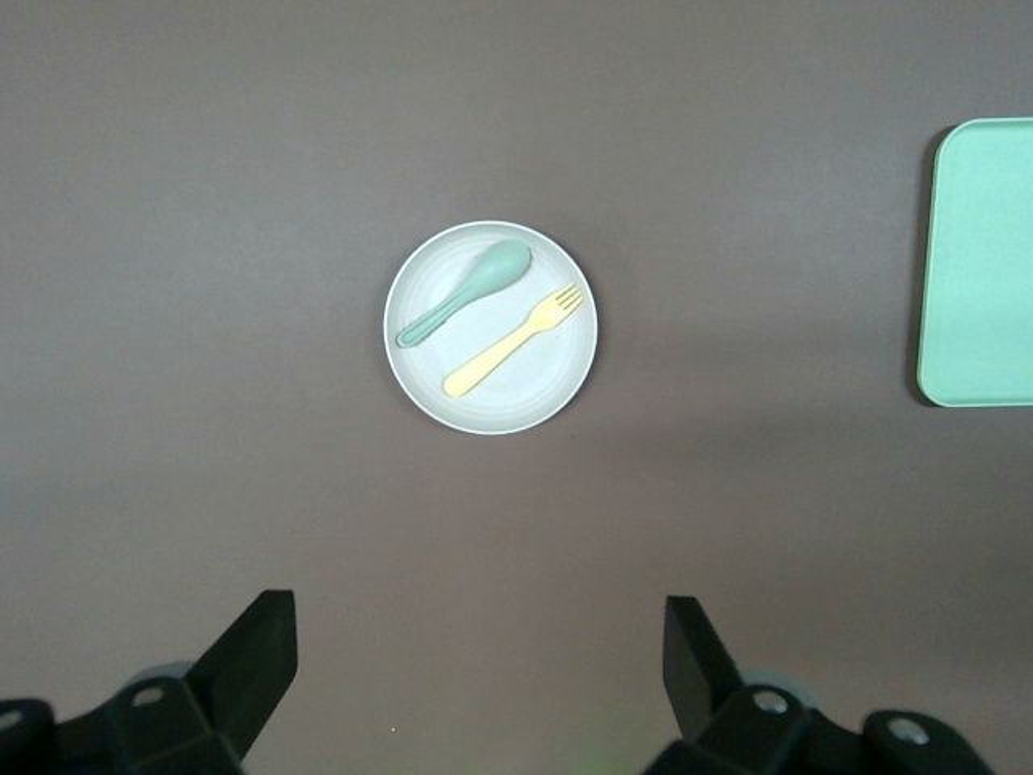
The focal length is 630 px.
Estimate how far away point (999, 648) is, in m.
0.656
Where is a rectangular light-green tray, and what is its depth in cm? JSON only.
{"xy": [985, 268], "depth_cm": 58.2}
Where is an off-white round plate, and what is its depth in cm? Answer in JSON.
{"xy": [551, 380], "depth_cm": 60.5}
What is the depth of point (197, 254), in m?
0.591
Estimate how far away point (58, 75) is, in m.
0.565
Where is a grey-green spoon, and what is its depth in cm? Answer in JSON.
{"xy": [470, 289], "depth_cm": 58.7}
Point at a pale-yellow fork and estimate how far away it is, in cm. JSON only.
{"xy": [514, 343], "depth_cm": 59.7}
